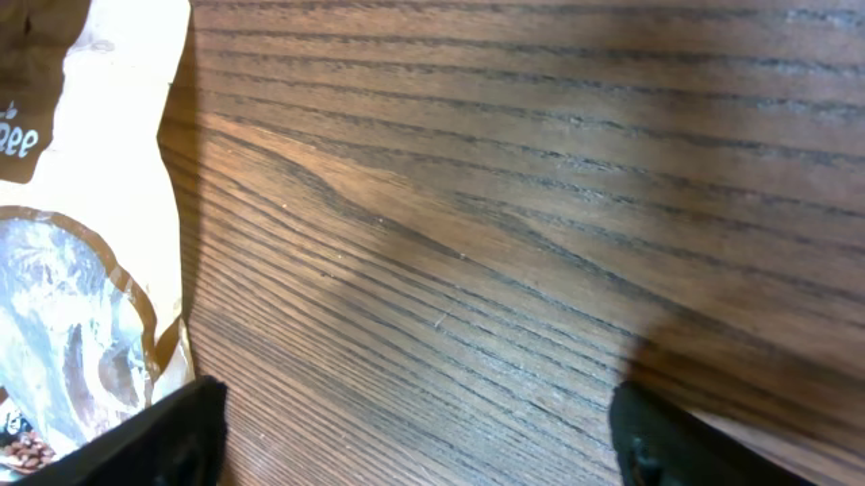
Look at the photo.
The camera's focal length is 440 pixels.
Input: Does the packet near [91, 51] lie left or right of the jaws?
Output: Left.
